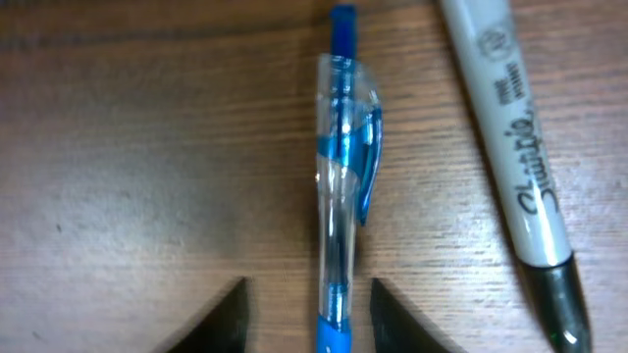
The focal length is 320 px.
1. How much should the claw move across and up or down to aim at the blue pen at (347, 101)?
right by 0.9 cm, up by 5.6 cm
2. Is the target, the grey Sharpie marker at (481, 25), left or right of where the fingers are?
right
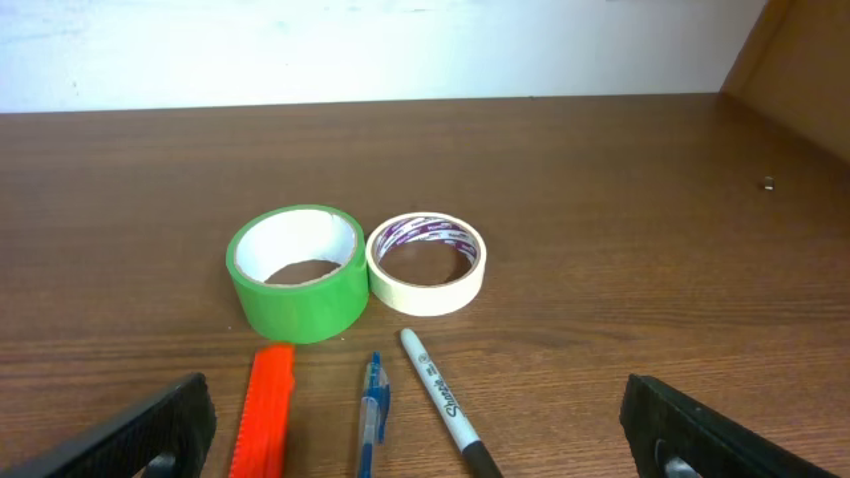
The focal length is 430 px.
3. How much should the claw move across and up or down to aim at the marker at (470, 445)?
right by 2.6 cm, down by 12.1 cm
4. Is the target, the blue pen at (376, 384), left or right of where the fingers are?
left
